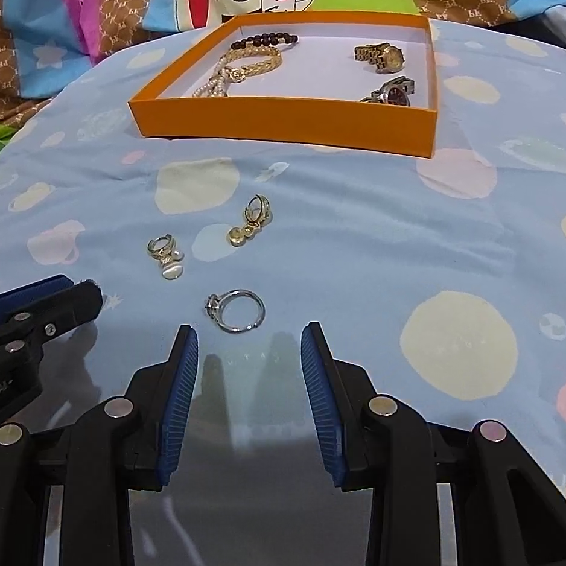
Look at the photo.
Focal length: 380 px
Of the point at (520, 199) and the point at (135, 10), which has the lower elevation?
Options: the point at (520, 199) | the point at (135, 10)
the point at (520, 199)
